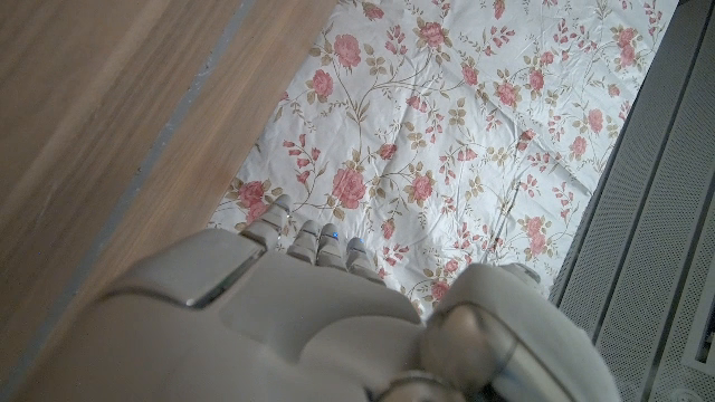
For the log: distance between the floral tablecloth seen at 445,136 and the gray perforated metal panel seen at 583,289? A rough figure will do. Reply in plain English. Roughly 120 cm.
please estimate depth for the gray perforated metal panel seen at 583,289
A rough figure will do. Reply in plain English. I'd say 123 cm.
